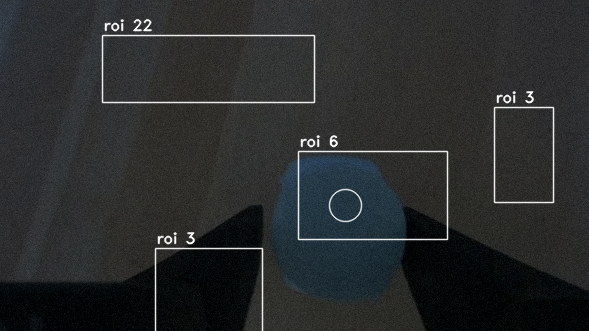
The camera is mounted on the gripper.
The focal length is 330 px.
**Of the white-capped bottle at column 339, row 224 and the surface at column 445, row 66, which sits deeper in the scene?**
The more distant is the surface at column 445, row 66.

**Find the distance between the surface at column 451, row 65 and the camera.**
Somewhere near 17.9 cm.

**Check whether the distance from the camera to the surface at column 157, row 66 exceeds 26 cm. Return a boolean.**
False

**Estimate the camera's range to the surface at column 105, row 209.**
I'd estimate 18.2 cm.

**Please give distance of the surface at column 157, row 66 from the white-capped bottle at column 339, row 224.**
It's about 15.3 cm.

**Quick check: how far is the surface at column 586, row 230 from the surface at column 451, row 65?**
The distance is about 11.1 cm.

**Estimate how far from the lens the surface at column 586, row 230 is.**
About 16.4 cm from the camera.

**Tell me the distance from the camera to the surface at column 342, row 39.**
About 18.5 cm from the camera.

